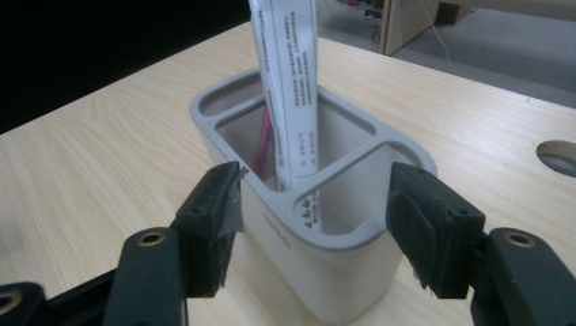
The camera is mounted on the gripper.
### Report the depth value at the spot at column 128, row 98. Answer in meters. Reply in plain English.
The spot at column 128, row 98 is at a depth of 0.427 m.

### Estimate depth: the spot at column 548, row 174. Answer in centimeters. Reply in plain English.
The spot at column 548, row 174 has a depth from the camera of 26.4 cm.

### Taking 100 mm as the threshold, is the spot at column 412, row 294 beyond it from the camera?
Yes

